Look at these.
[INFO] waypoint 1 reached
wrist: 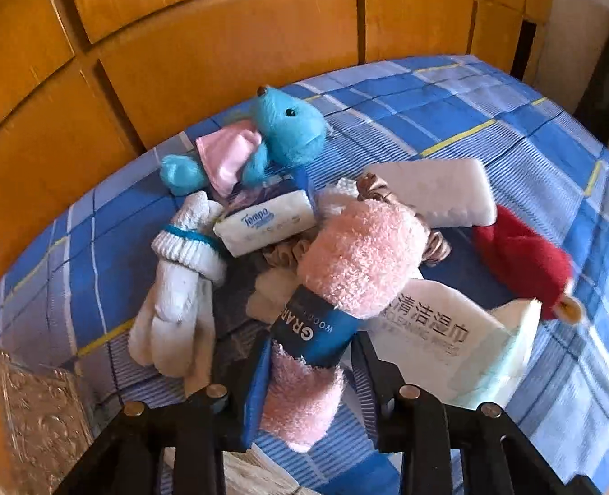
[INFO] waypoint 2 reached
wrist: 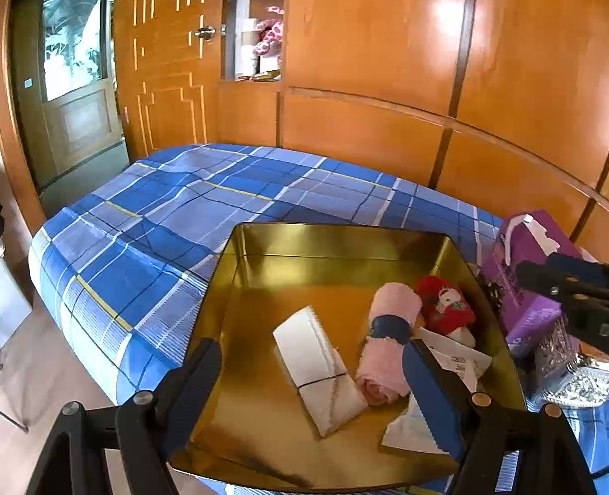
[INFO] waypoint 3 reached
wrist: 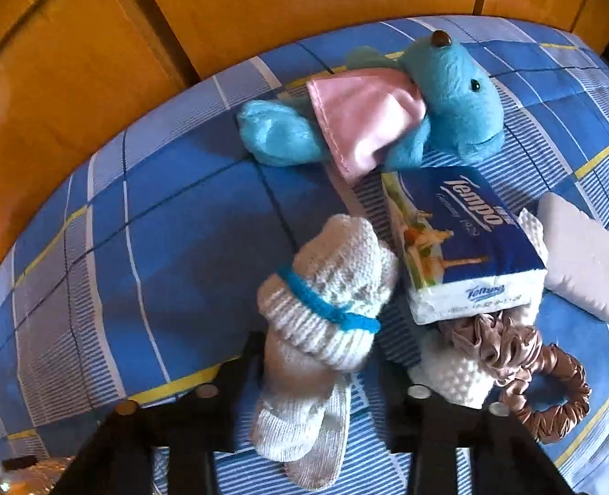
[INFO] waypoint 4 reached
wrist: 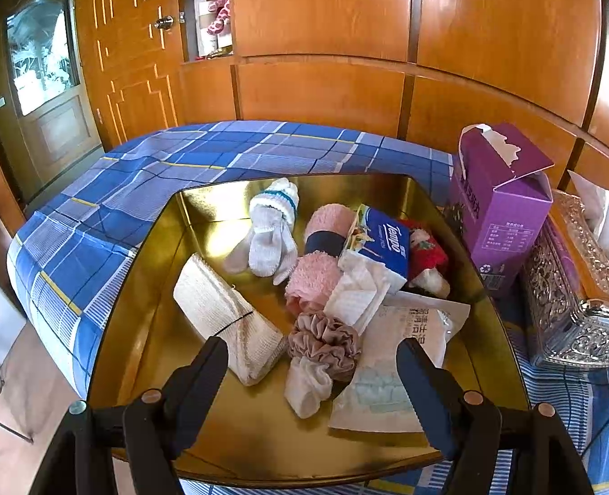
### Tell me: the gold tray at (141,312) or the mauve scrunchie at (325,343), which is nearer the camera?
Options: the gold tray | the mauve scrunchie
the mauve scrunchie

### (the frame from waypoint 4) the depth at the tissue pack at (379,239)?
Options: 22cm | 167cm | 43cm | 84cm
22cm

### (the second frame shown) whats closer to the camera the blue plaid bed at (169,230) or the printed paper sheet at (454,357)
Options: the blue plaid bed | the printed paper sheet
the printed paper sheet

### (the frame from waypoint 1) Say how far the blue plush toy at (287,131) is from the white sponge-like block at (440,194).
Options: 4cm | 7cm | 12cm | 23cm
12cm

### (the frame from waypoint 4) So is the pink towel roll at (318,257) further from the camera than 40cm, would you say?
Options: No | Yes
No

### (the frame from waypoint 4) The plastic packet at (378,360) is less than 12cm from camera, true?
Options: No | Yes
No

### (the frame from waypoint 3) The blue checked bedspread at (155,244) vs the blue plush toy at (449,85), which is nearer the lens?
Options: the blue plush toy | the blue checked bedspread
the blue plush toy

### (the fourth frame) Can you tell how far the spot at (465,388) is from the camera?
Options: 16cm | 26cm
16cm

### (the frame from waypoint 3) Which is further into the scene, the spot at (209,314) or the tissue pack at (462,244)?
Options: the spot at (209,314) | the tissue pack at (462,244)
the spot at (209,314)

